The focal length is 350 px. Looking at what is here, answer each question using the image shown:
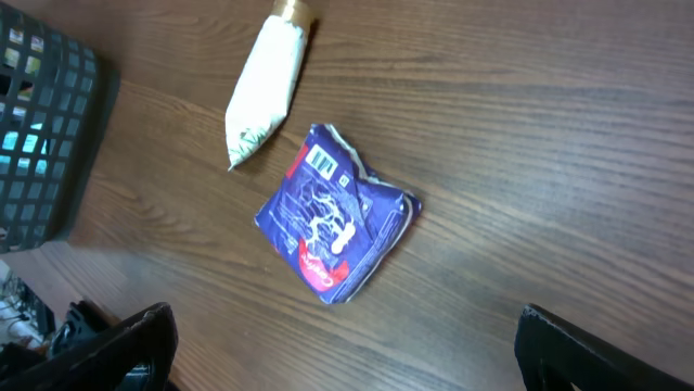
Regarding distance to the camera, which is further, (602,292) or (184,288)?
(184,288)

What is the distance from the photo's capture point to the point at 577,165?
0.952ft

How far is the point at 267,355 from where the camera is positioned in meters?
0.408

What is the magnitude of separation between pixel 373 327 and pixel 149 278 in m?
0.352

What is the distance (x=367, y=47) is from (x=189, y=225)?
330mm

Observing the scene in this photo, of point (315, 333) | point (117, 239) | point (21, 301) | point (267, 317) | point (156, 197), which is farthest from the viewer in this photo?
point (21, 301)

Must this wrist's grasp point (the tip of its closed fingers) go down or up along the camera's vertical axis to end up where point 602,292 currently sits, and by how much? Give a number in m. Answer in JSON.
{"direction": "down", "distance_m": 0.043}

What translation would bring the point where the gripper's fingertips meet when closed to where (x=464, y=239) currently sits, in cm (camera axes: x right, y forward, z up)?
(11.2, 22.9, -0.8)

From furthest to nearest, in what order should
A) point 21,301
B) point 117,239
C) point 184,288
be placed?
point 21,301 → point 117,239 → point 184,288

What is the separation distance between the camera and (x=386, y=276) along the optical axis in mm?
353

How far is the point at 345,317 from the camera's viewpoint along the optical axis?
36.9 cm

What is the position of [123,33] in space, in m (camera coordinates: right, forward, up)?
(-0.380, 0.600, 0.276)

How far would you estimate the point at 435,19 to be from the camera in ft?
1.168

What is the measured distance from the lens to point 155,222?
51.7 centimetres

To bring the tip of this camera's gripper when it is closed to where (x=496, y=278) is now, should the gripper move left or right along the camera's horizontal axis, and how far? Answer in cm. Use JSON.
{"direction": "right", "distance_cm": 13.5}

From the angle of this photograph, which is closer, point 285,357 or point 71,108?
point 285,357

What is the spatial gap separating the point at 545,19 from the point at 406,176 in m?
0.187

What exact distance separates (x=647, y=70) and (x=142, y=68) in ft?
2.116

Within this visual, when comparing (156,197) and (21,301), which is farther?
(21,301)

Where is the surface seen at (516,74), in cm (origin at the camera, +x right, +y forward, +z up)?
(15.7, 31.8, 10.8)

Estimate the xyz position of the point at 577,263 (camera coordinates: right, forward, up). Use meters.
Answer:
(0.190, 0.284, -0.057)

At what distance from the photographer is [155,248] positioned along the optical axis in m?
0.512

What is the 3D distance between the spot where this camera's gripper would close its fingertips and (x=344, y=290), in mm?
230

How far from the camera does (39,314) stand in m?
2.163

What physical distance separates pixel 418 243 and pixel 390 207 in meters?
0.064

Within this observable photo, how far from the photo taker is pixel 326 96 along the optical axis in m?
0.405

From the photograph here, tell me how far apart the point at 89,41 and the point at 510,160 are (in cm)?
74.7
